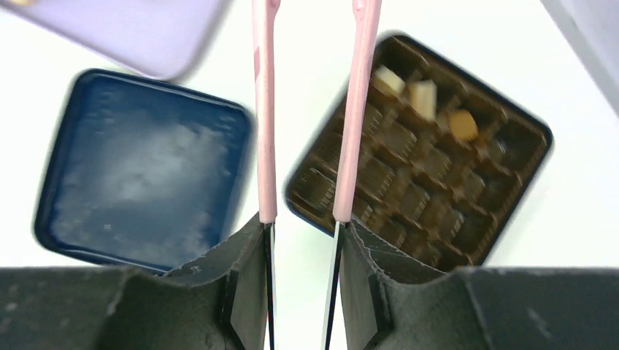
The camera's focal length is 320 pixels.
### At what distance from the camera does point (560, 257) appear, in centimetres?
approximately 33.1 cm

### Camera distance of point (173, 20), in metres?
approximately 0.322 m

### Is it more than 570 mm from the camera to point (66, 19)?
nope

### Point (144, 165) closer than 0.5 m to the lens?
yep

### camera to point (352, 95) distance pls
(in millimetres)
approximately 117 mm

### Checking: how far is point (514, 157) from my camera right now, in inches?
approximately 12.1 in

